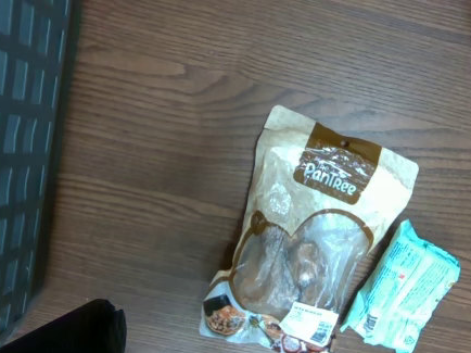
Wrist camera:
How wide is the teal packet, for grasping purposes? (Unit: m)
0.070 meters
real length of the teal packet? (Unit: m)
0.115 meters
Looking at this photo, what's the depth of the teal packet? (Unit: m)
0.338 meters
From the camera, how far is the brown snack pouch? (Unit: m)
0.335 meters
